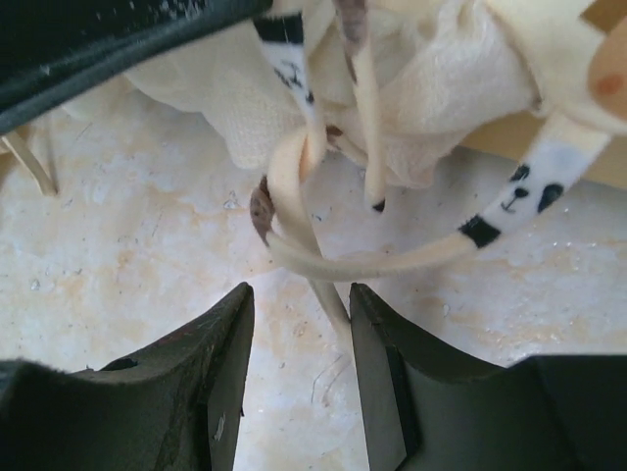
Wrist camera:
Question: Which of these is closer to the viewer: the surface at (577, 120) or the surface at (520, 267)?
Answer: The surface at (577, 120)

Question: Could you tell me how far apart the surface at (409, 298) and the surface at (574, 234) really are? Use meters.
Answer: 0.082 meters

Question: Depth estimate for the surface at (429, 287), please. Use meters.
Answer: 0.194 meters

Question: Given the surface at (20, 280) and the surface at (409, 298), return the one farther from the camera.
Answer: The surface at (20, 280)

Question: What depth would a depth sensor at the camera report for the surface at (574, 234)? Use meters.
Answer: 0.177 meters

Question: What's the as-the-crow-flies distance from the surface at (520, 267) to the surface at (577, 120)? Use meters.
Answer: 0.117 meters

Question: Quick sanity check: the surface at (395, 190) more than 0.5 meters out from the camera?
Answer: No

